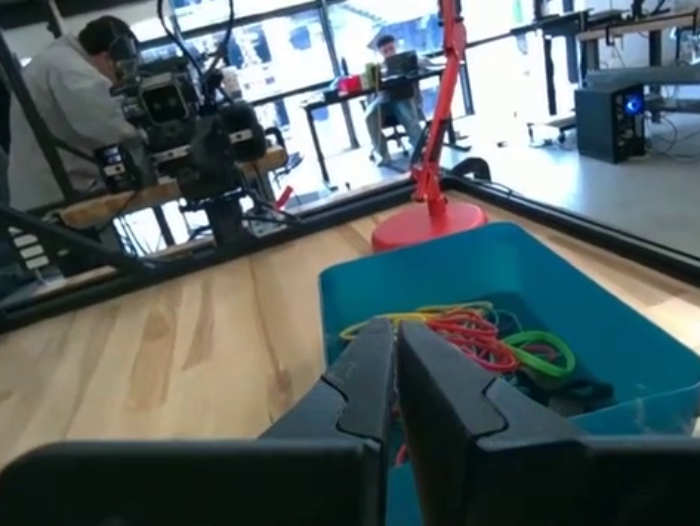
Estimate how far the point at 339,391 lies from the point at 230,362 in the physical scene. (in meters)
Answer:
They're about 0.419 m apart.
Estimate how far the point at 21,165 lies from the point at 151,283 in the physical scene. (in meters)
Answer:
They're about 1.463 m apart.
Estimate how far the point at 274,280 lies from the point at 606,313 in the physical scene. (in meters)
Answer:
They're about 0.413 m apart.
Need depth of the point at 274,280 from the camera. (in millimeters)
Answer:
About 624 mm.
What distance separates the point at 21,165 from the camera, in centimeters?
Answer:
Maybe 179.2 cm.
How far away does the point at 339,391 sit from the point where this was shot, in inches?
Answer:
The depth is 2.8 in.
